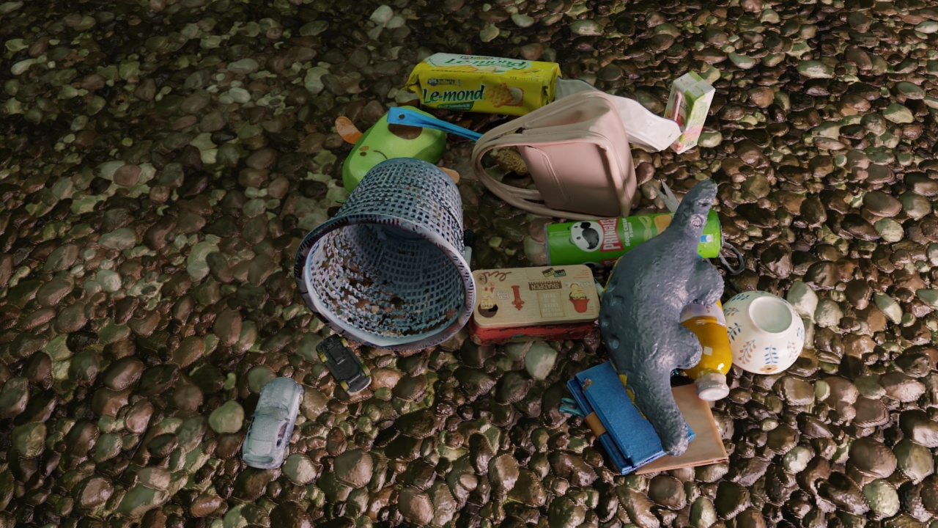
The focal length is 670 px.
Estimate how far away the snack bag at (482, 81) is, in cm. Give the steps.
Endpoints: (408, 78), (555, 91)
Real size ~ 24.0 cm
Apparent size = sqrt((555 - 408)**2 + (91 - 78)**2) = 148 px
Distance = focal length * real size / apparent size = 670 * 24.0 / 148 = 108.6 cm
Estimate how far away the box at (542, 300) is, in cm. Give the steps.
Endpoints: (473, 308), (600, 302)
Real size ~ 17.0 cm
Apparent size = sqrt((600 - 473)**2 + (308 - 302)**2) = 127 px
Distance = focal length * real size / apparent size = 670 * 17.0 / 127 = 89.7 cm
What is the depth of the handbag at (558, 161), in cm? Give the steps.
Endpoints: (471, 157), (632, 157)
Real size ~ 23.0 cm
Apparent size = 632 - 471 = 161 px
Distance = focal length * real size / apparent size = 670 * 23.0 / 161 = 95.7 cm
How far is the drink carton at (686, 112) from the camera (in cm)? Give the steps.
Endpoints: (698, 74), (673, 149)
Real size ~ 12.2 cm
Apparent size = sqrt((698 - 673)**2 + (149 - 74)**2) = 79 px
Distance = focal length * real size / apparent size = 670 * 12.2 / 79 = 103.5 cm
